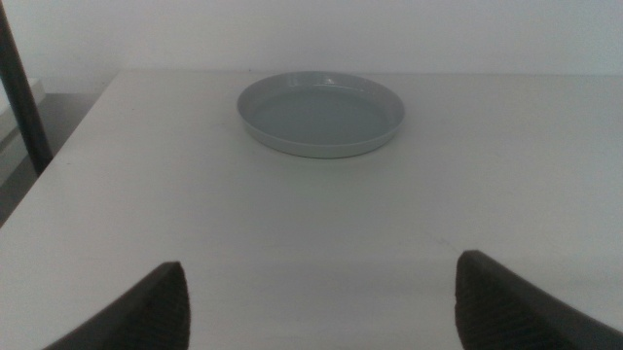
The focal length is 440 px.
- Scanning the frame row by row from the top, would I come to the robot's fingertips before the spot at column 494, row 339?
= yes
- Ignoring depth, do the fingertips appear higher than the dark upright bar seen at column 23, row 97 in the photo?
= no
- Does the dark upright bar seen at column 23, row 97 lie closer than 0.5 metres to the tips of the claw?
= yes
